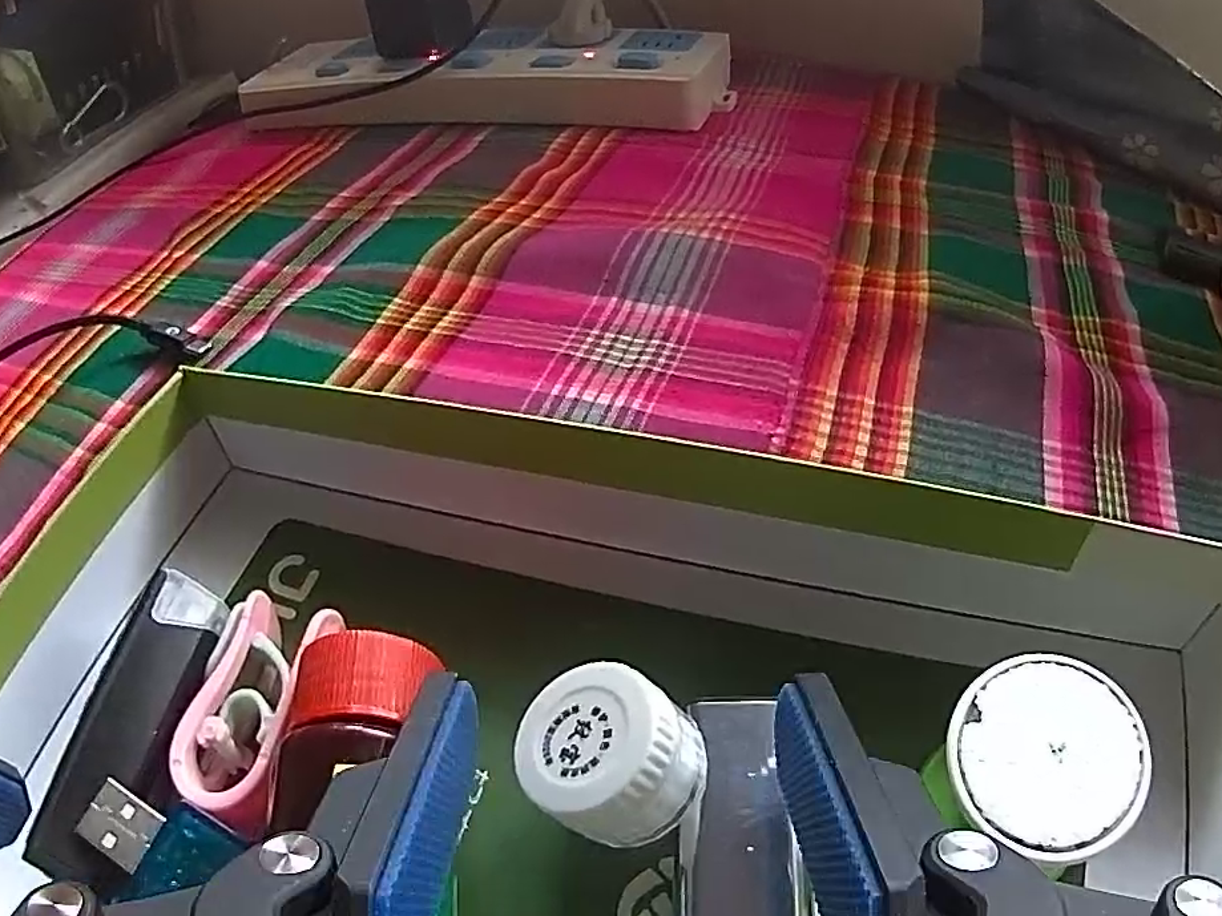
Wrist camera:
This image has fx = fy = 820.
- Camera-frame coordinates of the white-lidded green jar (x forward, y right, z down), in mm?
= (102, 63, 41)
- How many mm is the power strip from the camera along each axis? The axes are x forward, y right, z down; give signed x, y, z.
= (338, -58, -185)
